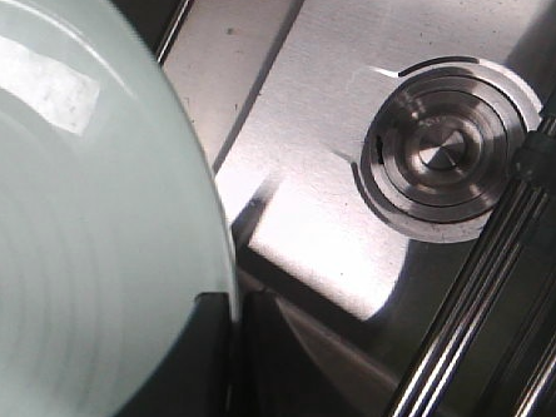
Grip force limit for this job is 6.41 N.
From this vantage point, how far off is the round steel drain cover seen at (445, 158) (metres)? 0.459
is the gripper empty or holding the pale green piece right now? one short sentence The gripper is holding the pale green piece by its edge.
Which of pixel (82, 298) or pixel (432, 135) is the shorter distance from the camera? pixel (82, 298)
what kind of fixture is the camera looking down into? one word Sink
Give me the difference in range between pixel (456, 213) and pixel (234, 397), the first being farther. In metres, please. 0.340
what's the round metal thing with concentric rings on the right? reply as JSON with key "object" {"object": "drain cover"}
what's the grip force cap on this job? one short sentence The grip force limit is 6.41 N.
